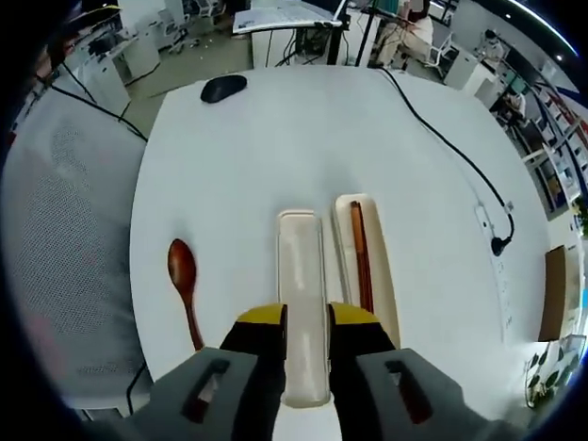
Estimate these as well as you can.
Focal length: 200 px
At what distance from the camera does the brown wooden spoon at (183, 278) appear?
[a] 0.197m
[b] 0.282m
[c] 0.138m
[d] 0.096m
a
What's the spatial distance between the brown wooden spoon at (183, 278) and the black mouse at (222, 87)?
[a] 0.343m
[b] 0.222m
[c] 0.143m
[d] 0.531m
a
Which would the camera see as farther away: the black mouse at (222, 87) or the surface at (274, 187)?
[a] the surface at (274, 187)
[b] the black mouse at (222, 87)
b
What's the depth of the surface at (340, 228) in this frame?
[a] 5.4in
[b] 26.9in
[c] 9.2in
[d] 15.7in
c
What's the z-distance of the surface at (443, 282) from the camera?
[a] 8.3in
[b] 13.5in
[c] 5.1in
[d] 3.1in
a
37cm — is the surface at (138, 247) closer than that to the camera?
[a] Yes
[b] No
a
